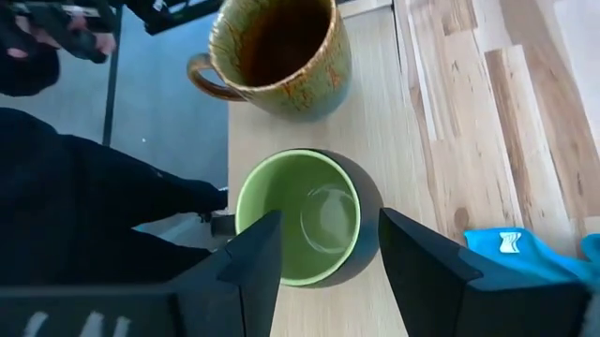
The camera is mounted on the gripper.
**Printing this photo line by line beginning at the top, would the green-lined dark mug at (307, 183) start printing earlier than the cup?**
No.

**If a cloth is pulled across the picture starting from the left edge, which gets covered first: the green-lined dark mug or the handle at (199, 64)?**
The handle.

**Taking x as the pixel column, increasing rightward, which object would argmax over x return: the green-lined dark mug or the handle?**
The green-lined dark mug.

**With zero at the image's left edge, would a horizontal ruler reading at the cup exceed one at the small white tag at (509, 248)?**
No.

**In pixel coordinates where y counts downward from the top row, which of the handle or the small white tag at (509, 248) has the smaller y value?**
The handle.

